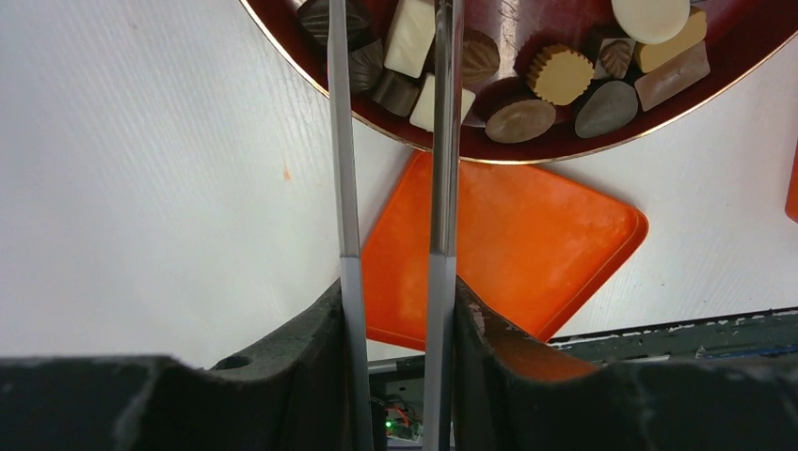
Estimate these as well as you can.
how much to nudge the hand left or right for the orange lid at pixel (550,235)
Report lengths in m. Roughly 0.11 m right for the orange lid at pixel (550,235).
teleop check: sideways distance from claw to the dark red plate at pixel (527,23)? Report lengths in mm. 64 mm right.
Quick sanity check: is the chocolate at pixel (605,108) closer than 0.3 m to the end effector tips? yep
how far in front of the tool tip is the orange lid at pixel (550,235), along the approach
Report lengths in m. About 0.10 m, forward only.
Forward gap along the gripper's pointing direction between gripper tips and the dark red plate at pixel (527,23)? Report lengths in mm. Close to 127 mm.
